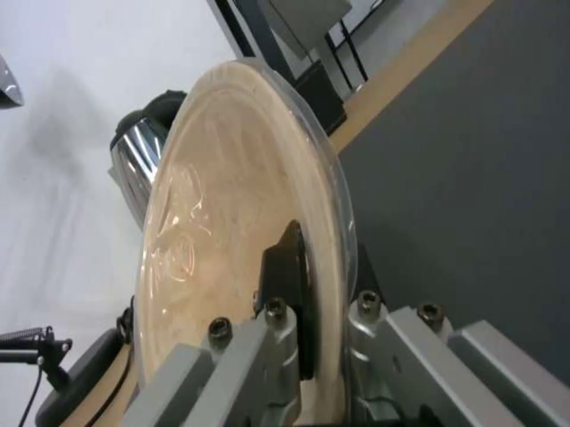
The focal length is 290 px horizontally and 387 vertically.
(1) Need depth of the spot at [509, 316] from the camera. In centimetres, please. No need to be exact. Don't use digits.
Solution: twelve centimetres
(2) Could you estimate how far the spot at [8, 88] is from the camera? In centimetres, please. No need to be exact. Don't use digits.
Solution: forty-three centimetres
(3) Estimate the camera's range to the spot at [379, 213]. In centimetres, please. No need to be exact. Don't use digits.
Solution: twenty-five centimetres
